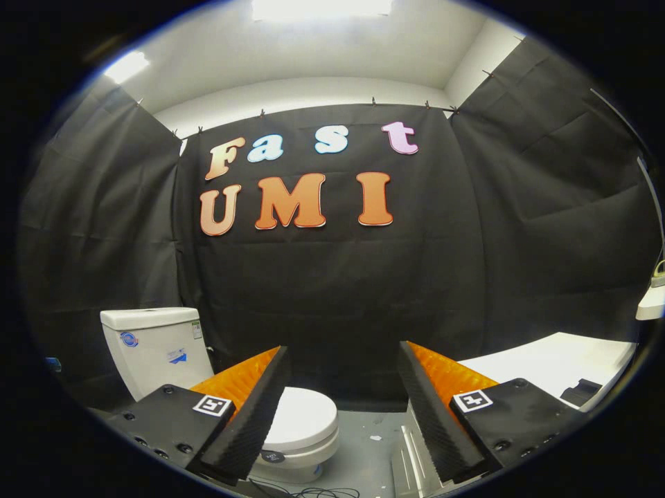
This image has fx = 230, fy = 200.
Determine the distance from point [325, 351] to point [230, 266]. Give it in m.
0.81

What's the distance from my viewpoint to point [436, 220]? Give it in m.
1.10

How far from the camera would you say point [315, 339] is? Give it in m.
1.16

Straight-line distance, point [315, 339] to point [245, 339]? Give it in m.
0.47

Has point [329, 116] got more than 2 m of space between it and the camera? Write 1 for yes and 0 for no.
0

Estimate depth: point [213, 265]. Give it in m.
1.34

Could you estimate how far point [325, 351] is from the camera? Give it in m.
1.14

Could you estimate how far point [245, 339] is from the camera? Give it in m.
1.24

